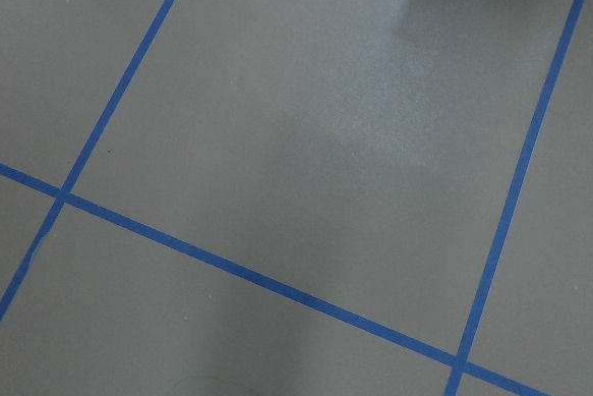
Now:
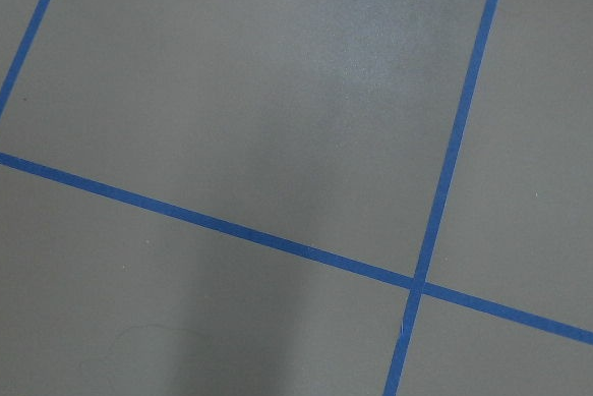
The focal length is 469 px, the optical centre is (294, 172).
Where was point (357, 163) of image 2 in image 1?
[409, 241]
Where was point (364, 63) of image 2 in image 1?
[422, 148]
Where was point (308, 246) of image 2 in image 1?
[359, 316]
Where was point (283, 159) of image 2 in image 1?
[341, 230]
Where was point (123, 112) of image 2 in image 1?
[197, 172]
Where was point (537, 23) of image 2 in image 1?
[584, 126]
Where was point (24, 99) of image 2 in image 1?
[108, 151]
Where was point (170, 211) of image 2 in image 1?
[232, 268]
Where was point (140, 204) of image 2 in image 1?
[206, 259]
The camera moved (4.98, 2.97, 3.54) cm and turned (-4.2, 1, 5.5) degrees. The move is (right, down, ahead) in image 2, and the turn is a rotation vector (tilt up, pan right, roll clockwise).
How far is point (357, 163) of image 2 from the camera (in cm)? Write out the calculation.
In image 1: (409, 241)
Lens distortion: small
Without the rotation = (409, 241) rotated by (4.2, -1, -5.5) degrees = (404, 195)
Disparity in x = 404 − 357 = 47 px
Pixels from centre = 404 − 294 = 110 px
Depth = (focal length × move right − pixels from centre × move ahead) ÷ disparity = (469 × 4.98 − 110 × 3.54) ÷ 47 = (2335.62 − 389.4) ÷ 47 = 1946.22 ÷ 47 = 41.4 cm
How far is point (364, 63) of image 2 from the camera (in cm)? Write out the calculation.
In image 1: (422, 148)
Lens distortion: small
Without the rotation = (422, 148) rotated by (4.2, -1, -5.5) degrees = (410, 102)
Disparity in x = 410 − 364 = 46 px
Pixels from centre = 410 − 294 = 116 px
Depth = (focal length × move right − pixels from centre × move ahead) ÷ disparity = (469 × 4.98 − 116 × 3.54) ÷ 46 = (2335.62 − 410.64) ÷ 46 = 1924.98 ÷ 46 = 41.8 cm
